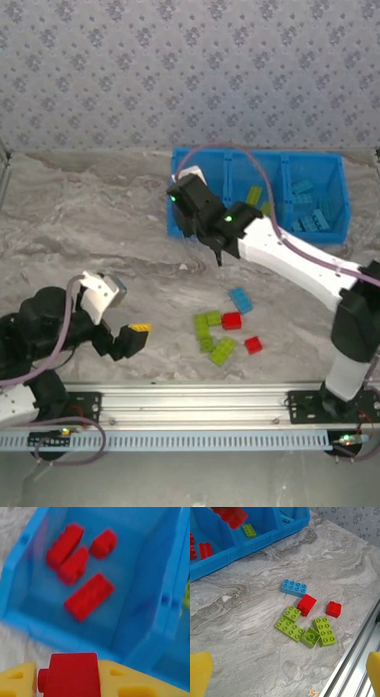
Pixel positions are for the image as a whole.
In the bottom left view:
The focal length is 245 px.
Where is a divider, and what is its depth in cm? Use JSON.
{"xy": [177, 557], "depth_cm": 24.2}
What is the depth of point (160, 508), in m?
0.330
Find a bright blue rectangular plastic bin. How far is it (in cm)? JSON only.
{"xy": [19, 582], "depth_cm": 25.2}
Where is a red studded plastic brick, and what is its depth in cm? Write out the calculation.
Location: (69, 682)
Opposite edges: (43, 692), (100, 692)
Size in pixels = 100 − 43 = 57 px
Actual size ≈ 1.6 cm
Depth = focal length × actual size ÷ size in pixels = 245 × 1.6 ÷ 57 = 6.9 cm
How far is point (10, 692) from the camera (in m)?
0.070
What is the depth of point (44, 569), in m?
0.339
